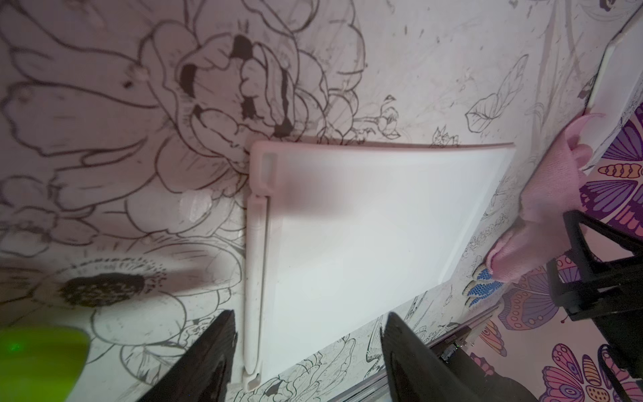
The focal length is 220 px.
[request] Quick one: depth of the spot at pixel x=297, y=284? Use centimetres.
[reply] 12.8 centimetres
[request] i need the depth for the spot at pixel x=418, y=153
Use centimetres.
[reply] 13.4 centimetres
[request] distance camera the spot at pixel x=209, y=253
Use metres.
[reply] 0.098 metres
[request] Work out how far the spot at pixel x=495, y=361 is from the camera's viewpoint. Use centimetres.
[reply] 59.1 centimetres
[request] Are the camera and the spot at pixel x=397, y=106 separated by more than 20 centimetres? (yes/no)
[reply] no
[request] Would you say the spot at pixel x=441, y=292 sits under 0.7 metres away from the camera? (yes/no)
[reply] yes
